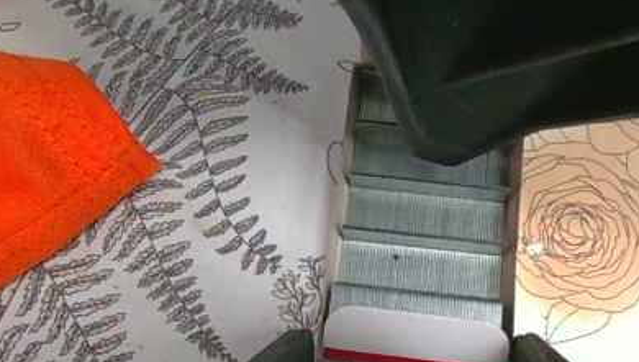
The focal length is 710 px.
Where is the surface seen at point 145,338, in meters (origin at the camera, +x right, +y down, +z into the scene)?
(-0.037, 0.034, 0.156)

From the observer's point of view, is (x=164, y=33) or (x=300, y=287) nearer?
(x=300, y=287)

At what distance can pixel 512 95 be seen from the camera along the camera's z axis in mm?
121

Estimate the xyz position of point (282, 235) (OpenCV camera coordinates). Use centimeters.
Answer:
(-0.8, 1.2, 16.2)

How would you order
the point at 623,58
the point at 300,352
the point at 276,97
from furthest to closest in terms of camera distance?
1. the point at 276,97
2. the point at 300,352
3. the point at 623,58

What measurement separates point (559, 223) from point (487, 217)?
0.060ft

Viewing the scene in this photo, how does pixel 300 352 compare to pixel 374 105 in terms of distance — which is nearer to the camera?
pixel 300 352

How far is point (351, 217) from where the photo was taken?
0.517 ft

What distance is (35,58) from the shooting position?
16.9cm

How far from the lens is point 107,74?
18.2cm

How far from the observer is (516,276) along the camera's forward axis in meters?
0.153

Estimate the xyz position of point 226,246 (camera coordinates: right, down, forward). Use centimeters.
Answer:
(-2.0, 1.5, 16.2)

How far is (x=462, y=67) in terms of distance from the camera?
0.113 m

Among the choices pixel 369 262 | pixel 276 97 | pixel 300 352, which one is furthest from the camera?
pixel 276 97

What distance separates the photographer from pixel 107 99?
166 mm

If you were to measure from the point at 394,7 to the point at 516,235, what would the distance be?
0.221 feet

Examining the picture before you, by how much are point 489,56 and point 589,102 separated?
0.022 metres

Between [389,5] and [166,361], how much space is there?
0.305ft

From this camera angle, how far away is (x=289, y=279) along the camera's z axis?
15.8 centimetres

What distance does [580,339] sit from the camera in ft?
0.481

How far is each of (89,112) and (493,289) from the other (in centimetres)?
9.6

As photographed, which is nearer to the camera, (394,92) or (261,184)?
(394,92)

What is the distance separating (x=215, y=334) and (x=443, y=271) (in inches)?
2.02
